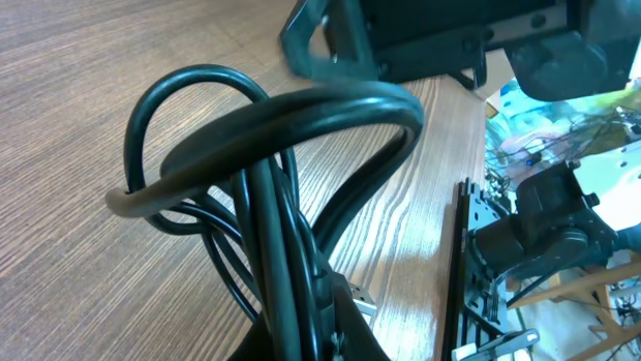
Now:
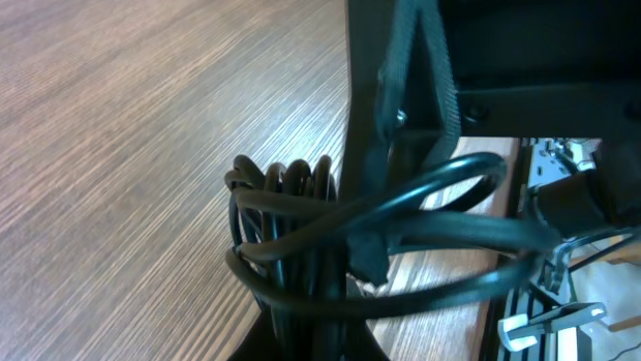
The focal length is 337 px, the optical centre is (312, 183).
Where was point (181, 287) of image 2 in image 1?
[165, 330]
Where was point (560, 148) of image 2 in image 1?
[496, 196]
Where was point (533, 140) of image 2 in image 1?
[470, 189]
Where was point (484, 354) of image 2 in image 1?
out of view
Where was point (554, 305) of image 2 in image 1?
[498, 334]
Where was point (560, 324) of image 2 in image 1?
[503, 349]
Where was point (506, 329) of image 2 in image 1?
[458, 358]
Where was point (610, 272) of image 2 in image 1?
[555, 310]
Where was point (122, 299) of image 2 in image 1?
[109, 344]
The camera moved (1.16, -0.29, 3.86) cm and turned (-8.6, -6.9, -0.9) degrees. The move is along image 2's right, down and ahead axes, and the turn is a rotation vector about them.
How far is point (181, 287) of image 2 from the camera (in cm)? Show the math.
Same point in image 1: (165, 330)
Lens distortion: small
Without the rotation = (165, 330) rotated by (8.6, 6.9, 0.9) degrees = (215, 267)
Disparity in x = 215 - 181 = 34 px
Pixels from centre = 215 - 312 = -97 px
Depth = (focal length · move right - pixels from centre · move ahead) / disparity = (337 · 1.16 - (-97) · 3.86) / 34 = (390.92 - (-374.42)) / 34 = 765.34 / 34 = 22.5 cm
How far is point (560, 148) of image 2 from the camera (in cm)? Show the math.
Same point in image 1: (496, 196)
Lens distortion: small
Without the rotation = (496, 196) rotated by (8.6, 6.9, 0.9) degrees = (554, 148)
Disparity in x = 554 - 560 = -6 px, too small to triangulate
Estimated depth ≈ 43.7 cm
